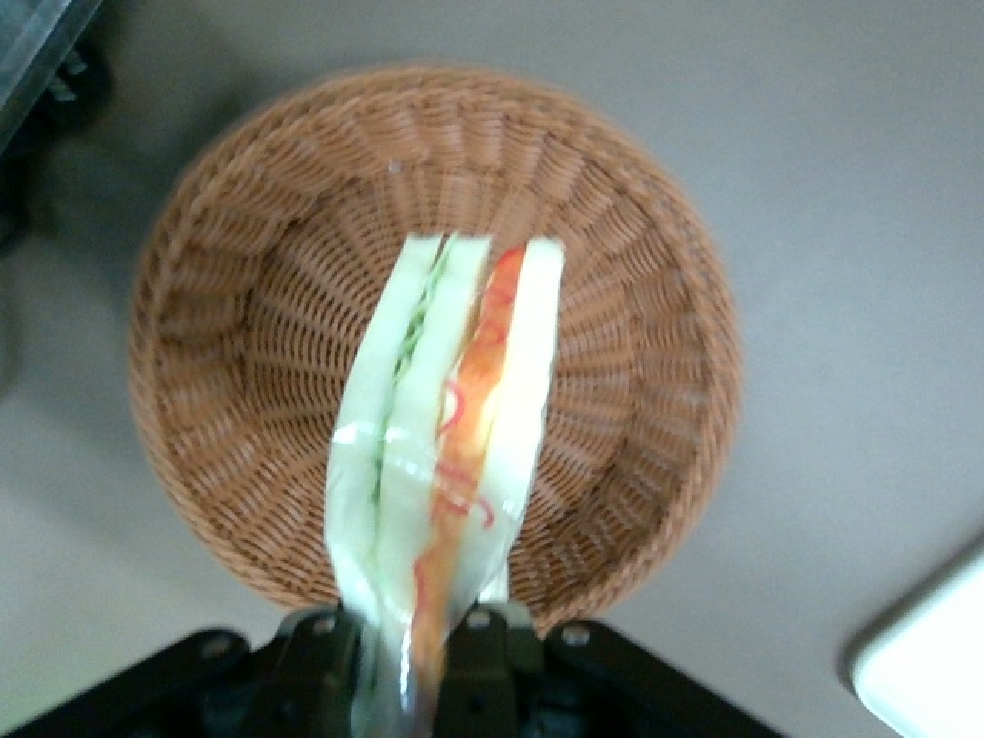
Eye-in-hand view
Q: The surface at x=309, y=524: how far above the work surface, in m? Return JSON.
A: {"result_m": 0.024}
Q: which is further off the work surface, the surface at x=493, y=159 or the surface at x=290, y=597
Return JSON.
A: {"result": "surface at x=290, y=597"}
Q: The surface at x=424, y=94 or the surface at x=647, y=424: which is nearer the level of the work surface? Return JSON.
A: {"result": "surface at x=647, y=424"}
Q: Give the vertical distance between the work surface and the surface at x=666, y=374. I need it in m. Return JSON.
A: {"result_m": 0.031}
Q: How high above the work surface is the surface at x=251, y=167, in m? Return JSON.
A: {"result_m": 0.052}
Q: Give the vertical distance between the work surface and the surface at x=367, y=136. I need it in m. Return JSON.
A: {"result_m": 0.038}
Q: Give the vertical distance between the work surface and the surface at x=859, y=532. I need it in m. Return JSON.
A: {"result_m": 0.000}
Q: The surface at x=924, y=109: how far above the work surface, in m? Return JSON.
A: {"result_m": 0.000}
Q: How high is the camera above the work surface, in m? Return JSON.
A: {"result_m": 0.324}
